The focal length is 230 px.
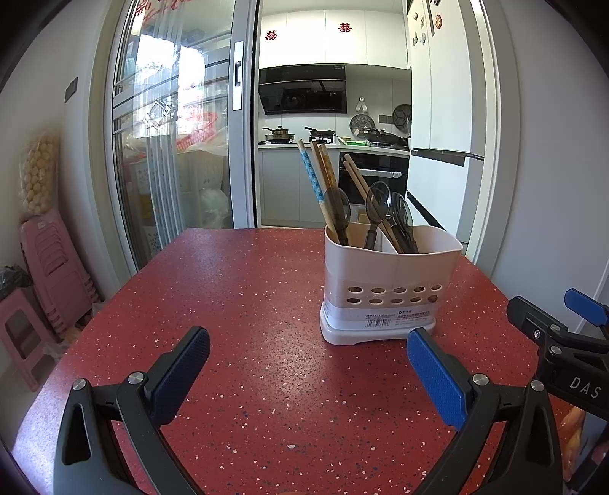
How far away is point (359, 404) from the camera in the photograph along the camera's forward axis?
202 millimetres

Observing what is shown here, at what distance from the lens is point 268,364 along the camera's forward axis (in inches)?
9.81

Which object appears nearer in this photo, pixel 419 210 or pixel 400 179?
pixel 419 210

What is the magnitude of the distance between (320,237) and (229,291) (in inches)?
11.49

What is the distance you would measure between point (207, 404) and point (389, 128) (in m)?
2.55

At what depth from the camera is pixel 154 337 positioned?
26.4 centimetres

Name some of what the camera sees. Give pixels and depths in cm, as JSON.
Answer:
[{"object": "red speckled tabletop", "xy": [247, 305], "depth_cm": 34.5}, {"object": "blue patterned sleeve", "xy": [311, 173], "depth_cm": 25.4}]

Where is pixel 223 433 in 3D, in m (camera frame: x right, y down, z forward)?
(-0.077, 0.162, 0.165)

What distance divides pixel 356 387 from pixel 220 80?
29.48 inches

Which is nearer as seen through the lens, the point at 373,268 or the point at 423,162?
the point at 373,268

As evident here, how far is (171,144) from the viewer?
2.013 feet

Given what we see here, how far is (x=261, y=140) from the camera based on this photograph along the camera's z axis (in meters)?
2.21

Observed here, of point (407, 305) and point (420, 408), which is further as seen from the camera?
point (407, 305)

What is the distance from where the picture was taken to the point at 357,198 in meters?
1.96

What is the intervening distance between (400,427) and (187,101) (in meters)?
0.86

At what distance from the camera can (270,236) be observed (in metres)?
0.59

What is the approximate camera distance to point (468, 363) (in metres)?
0.23

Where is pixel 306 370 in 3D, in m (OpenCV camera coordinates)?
(0.000, 0.124, 0.243)
